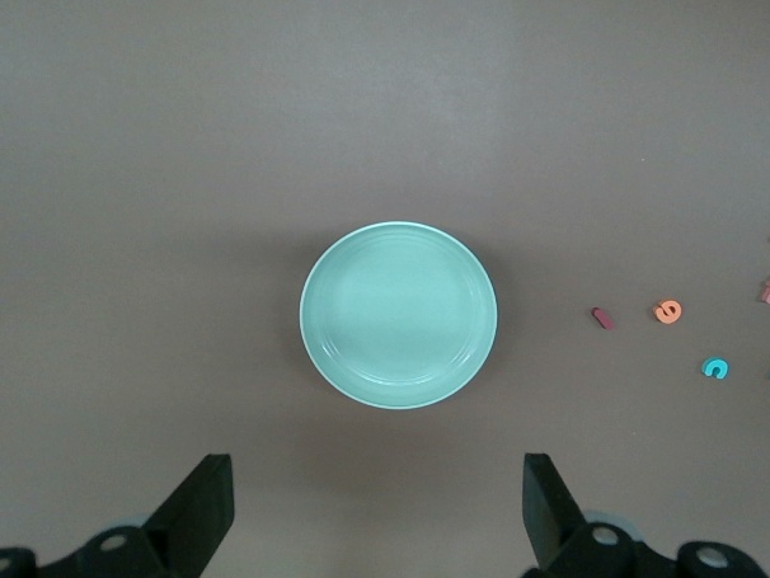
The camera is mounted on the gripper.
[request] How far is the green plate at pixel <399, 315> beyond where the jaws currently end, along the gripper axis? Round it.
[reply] 35 cm.
